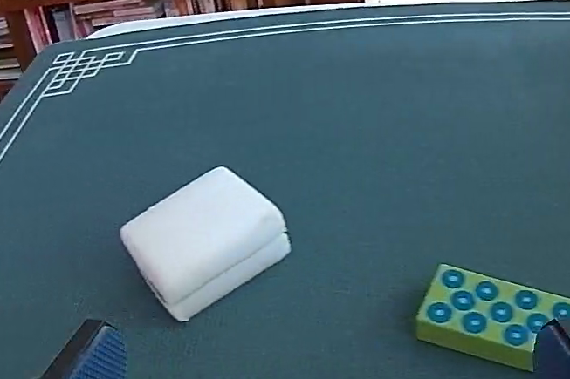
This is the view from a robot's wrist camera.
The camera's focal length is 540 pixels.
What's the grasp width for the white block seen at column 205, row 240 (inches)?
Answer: roughly 2.5 inches
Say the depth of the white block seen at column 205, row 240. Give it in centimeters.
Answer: 21.4 centimeters or so.
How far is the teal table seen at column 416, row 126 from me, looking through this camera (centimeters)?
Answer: I'd say 31.2 centimeters.
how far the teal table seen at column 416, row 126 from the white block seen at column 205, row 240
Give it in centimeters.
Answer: Straight line: 15.1 centimeters.
